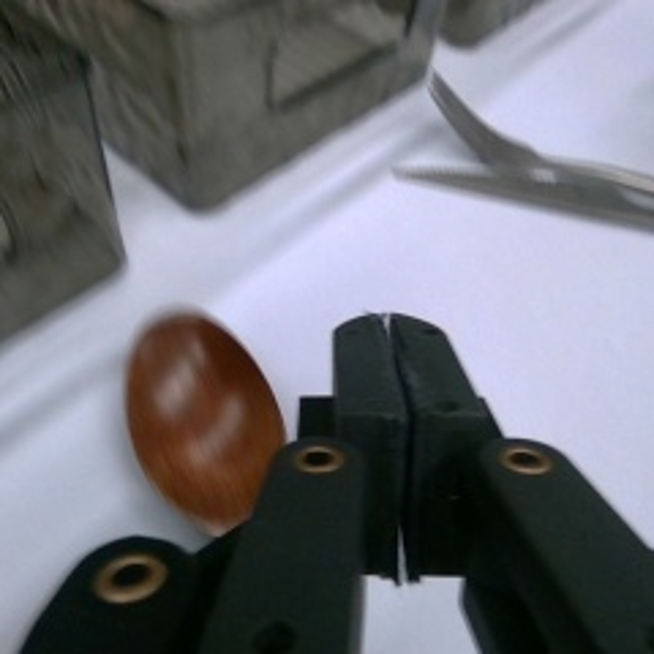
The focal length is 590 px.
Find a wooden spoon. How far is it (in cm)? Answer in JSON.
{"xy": [205, 423], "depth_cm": 16.7}
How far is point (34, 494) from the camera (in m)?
0.17
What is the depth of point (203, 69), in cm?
18.2
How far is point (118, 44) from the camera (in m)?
0.19
